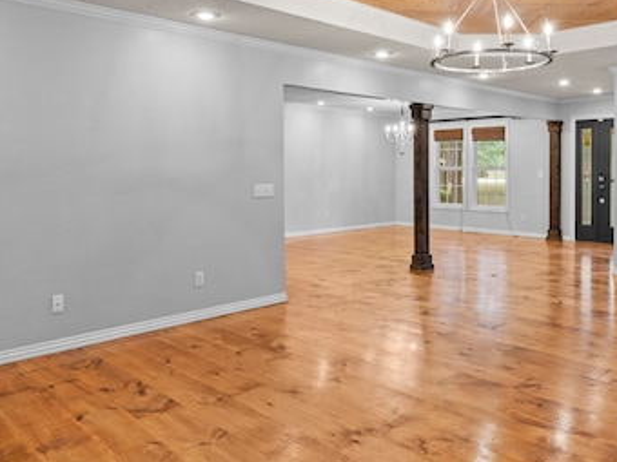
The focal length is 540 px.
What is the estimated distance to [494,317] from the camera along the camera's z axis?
4.83m

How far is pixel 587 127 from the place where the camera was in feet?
30.0

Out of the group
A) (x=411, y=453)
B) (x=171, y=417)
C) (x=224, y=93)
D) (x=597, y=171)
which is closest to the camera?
(x=411, y=453)

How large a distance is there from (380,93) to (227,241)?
260cm

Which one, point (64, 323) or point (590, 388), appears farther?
point (64, 323)

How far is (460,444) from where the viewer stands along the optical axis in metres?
2.68

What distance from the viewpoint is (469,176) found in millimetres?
11205

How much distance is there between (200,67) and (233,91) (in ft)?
1.22

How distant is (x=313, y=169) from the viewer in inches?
437

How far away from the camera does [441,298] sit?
18.6ft

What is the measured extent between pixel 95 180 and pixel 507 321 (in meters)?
3.59

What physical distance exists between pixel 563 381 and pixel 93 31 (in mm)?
4201

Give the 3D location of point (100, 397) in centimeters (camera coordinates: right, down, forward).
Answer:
(-119, 96, 350)

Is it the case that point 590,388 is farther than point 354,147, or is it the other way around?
point 354,147

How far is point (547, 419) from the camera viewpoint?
2.87m

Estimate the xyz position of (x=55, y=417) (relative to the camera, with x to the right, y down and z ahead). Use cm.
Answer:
(-134, 98, 325)

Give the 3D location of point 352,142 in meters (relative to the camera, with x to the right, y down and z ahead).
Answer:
(1.00, -1.96, 11.70)

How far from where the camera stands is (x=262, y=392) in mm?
3449

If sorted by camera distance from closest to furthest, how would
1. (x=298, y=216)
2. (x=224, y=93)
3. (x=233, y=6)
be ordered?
(x=233, y=6)
(x=224, y=93)
(x=298, y=216)

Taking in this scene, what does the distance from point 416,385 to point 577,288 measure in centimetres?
336

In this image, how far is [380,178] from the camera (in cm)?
1229

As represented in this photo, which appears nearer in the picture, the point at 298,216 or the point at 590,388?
the point at 590,388

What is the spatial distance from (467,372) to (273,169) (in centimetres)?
280
